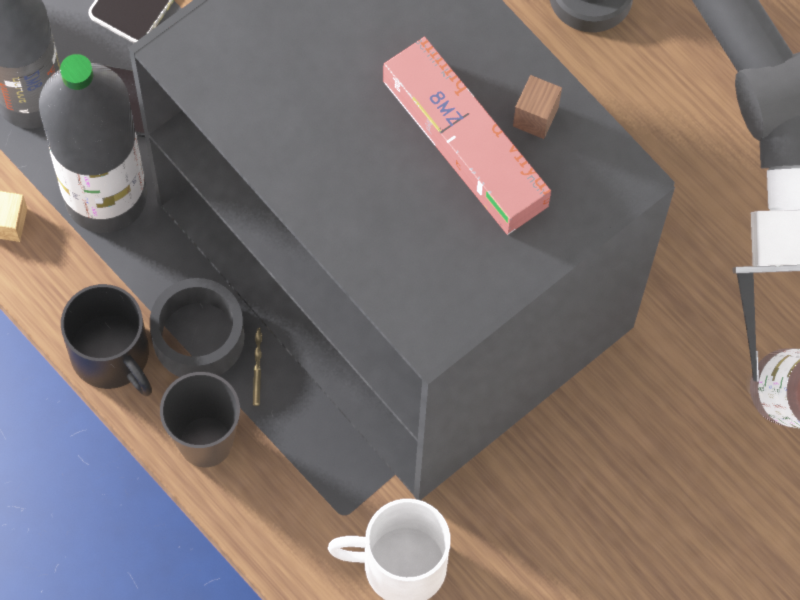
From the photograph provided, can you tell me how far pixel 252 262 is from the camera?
2734 mm

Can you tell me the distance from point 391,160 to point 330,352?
0.378m

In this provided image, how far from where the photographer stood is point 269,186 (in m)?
2.365

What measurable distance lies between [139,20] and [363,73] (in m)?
0.501

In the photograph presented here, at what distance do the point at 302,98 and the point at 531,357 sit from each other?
0.340 metres

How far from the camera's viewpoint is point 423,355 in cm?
231.1

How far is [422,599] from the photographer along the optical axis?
8.559 ft

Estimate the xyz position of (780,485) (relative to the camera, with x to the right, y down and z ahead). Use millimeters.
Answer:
(389, 190, 2667)

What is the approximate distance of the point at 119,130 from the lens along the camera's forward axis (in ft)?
8.352

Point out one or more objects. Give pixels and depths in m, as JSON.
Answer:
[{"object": "mug", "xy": [401, 550], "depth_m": 2.633}]

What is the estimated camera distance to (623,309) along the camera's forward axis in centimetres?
262.1

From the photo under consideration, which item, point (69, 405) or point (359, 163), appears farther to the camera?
point (69, 405)

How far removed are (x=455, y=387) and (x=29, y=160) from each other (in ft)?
2.100

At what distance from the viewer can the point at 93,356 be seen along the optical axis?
8.857 ft

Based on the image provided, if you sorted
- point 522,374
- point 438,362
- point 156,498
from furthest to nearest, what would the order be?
point 156,498
point 522,374
point 438,362

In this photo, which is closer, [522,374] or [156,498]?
[522,374]

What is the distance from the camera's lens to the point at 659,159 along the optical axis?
2792mm

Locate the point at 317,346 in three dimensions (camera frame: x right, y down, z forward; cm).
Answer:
(-8.6, 4.8, 270.3)
